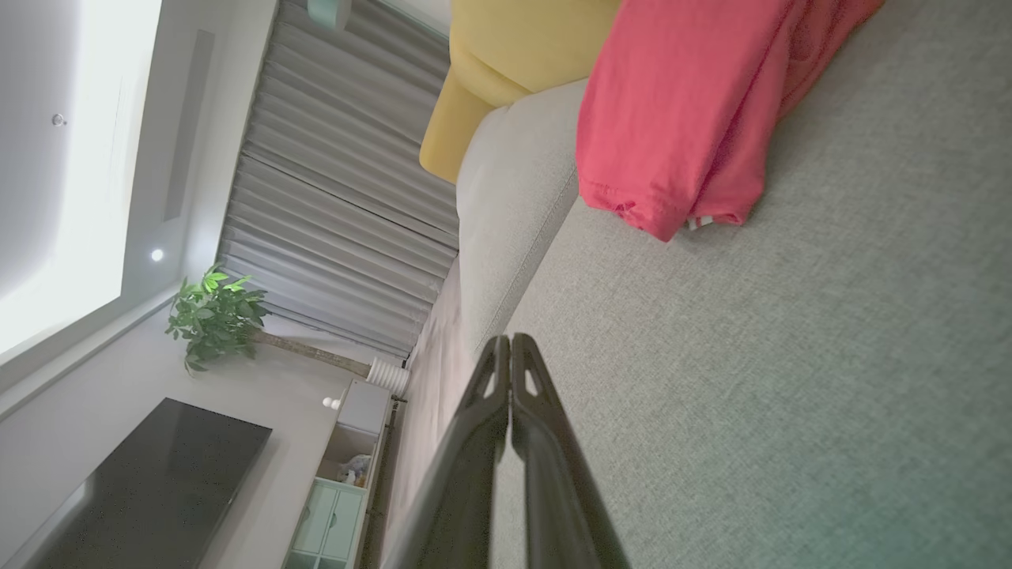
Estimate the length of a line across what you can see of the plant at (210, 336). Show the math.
True span ≈ 79.2 cm
Endpoints: (200, 371), (229, 276)
Span in pixels = √((229 − 200)² + (371 − 276)²) = 99 px
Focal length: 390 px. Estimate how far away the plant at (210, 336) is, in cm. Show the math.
Distance from the camera = focal length × true span ÷ span in pixels = 390 × 79.2 ÷ 99 = 312.0 cm
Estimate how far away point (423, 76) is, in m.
3.17
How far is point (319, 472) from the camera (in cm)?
265.5
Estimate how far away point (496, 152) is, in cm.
119.5
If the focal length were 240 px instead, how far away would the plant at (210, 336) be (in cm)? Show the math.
Distance from the camera = focal length × true span ÷ span in pixels = 240 × 79.2 ÷ 99 = 192.0 cm
